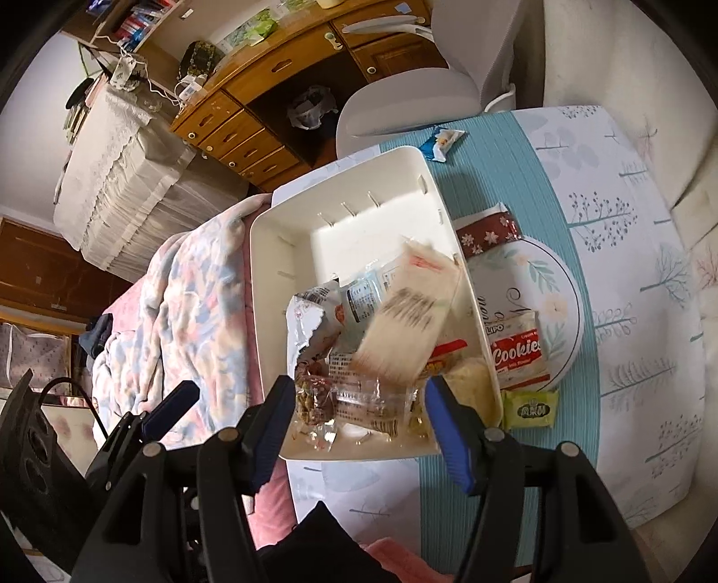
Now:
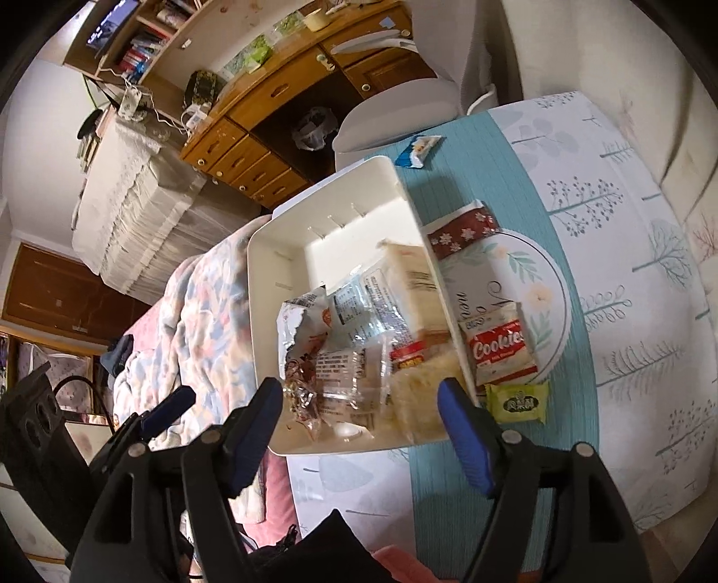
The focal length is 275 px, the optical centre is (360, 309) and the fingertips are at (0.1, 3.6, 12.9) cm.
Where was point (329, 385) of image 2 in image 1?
[346, 389]
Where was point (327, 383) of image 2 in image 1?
[345, 386]
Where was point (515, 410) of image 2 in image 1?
[528, 417]
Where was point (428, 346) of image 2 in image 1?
[450, 351]
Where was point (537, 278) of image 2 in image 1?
[555, 289]
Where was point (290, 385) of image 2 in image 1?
[302, 385]
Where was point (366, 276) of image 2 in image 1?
[385, 272]
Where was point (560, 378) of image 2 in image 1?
[569, 387]
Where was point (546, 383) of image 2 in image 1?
[557, 391]
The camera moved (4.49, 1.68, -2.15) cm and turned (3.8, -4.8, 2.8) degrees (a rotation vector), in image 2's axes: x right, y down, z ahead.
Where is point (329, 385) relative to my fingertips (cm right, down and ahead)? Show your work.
Same point in image 1: (346, 389)
Lens distortion: small
Without the rotation = (346, 389) rotated by (-3.8, 4.8, -2.8) degrees = (373, 409)
Disparity in x = 373 - 329 = 44 px
Pixels from centre = 373 - 360 = 13 px
Depth = (focal length * move right - pixels from centre * move ahead) / disparity = (275 * 4.49 - 13 * (-2.15)) / 44 = (1234.75 - (-27.95)) / 44 = 1262.7 / 44 = 28.7 cm
Right of the camera: about -3.4 cm
Down from the camera: about 8.3 cm
Offset = (right, down, depth) - fingertips = (-3.4, 8.3, 28.7) - (0.1, 3.6, 12.9) = (-3.5, 4.7, 15.8) cm
Is that point where the fingertips would close? no
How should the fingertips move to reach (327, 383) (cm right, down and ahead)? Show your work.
Same point in image 1: (345, 386)
Lens distortion: small
Without the rotation = (345, 386) rotated by (-3.8, 4.8, -2.8) degrees = (372, 406)
Disparity in x = 372 - 327 = 45 px
Pixels from centre = 372 - 360 = 12 px
Depth = (focal length * move right - pixels from centre * move ahead) / disparity = (275 * 4.49 - 12 * (-2.15)) / 45 = (1234.75 - (-25.8)) / 45 = 1260.55 / 45 = 28.0 cm
Right of the camera: about -3.4 cm
Down from the camera: about 7.8 cm
Offset = (right, down, depth) - fingertips = (-3.4, 7.8, 28.0) - (0.1, 3.6, 12.9) = (-3.5, 4.2, 15.1) cm
Is that point where the fingertips would close? no
